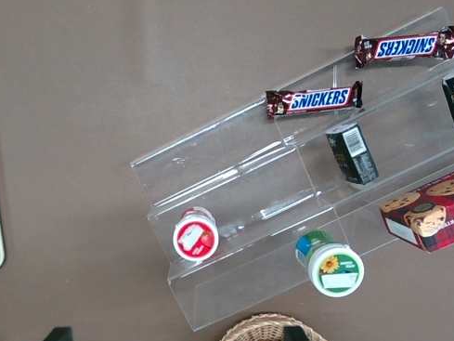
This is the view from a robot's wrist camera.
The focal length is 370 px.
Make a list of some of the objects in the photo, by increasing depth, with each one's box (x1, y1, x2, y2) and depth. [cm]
- white round container: [296, 231, 364, 297]; 35.4 cm
- white round container: [173, 207, 219, 261]; 40.3 cm
- small black box: [326, 124, 379, 185]; 44.2 cm
- snickers candy bar: [266, 81, 362, 119]; 50.5 cm

